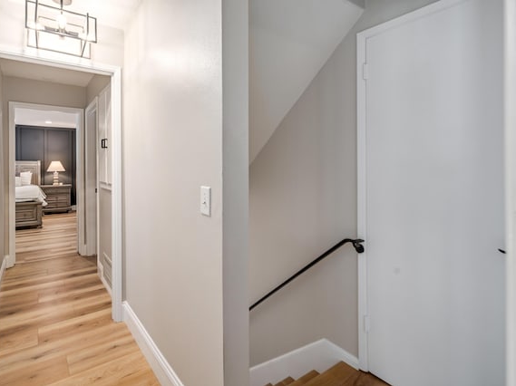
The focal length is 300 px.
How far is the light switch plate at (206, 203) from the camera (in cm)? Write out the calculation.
Endpoints: (205, 185), (205, 215)
Actual size ≈ 12.7 cm
Size in the image = 215 - 185 = 30 px
Distance = focal length * actual size / size in the image = 300 * 12.7 / 30 = 127.0 cm
